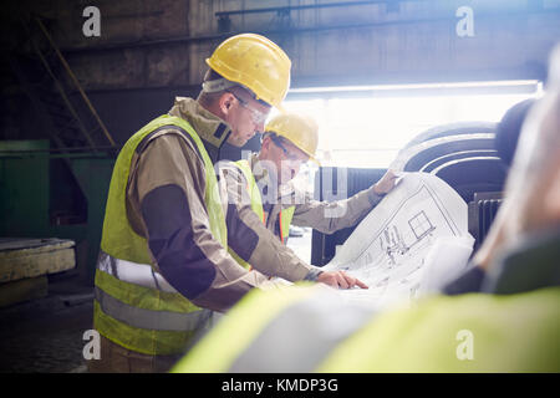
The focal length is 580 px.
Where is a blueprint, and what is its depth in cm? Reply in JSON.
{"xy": [407, 243], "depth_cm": 213.0}
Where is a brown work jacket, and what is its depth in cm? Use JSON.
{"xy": [189, 222], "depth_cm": 158.3}
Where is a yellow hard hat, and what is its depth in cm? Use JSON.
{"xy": [254, 66], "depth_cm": 194.1}
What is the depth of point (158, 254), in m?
1.59
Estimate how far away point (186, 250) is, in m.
1.57
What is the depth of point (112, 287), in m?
1.80
